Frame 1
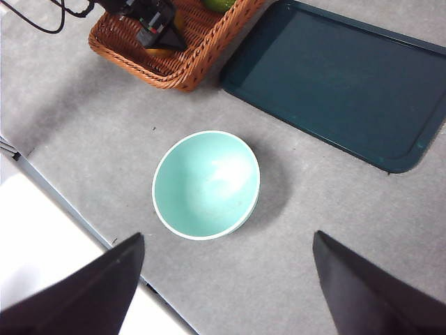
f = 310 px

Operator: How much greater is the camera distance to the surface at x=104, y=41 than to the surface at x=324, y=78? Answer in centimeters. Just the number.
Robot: 7.8
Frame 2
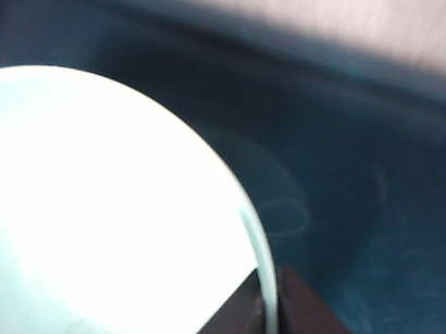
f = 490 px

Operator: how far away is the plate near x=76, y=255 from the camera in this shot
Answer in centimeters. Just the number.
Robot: 17.4
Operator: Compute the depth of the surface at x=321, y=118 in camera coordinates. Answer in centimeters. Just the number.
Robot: 16.5
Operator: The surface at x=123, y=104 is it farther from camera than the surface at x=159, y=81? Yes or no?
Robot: No.
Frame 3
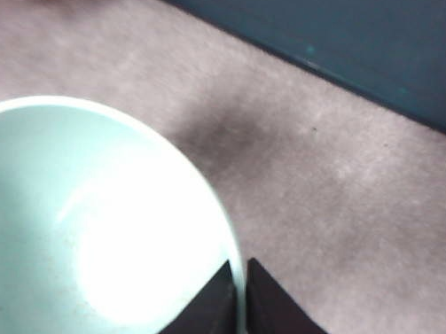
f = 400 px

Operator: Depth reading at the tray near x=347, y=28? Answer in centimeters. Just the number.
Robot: 19.9
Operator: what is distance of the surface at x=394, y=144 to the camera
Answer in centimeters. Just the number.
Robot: 18.8
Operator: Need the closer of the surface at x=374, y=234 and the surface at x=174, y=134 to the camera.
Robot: surface at x=374, y=234
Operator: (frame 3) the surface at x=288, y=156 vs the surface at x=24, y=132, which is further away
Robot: surface at x=288, y=156
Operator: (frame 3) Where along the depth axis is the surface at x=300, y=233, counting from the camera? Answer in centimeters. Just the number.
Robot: 19.2
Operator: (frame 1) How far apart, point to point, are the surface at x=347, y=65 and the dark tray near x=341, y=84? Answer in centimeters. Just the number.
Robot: 2.9
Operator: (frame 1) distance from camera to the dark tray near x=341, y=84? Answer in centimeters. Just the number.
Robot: 38.3
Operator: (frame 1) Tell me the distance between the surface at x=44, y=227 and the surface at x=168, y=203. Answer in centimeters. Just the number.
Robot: 21.4
